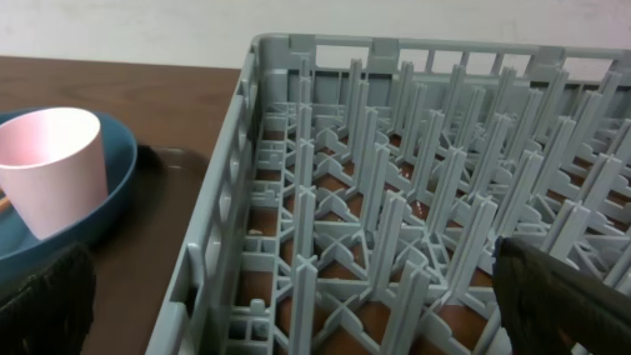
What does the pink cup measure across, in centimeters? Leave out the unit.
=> 7.2
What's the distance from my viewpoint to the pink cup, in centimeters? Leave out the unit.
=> 31.0
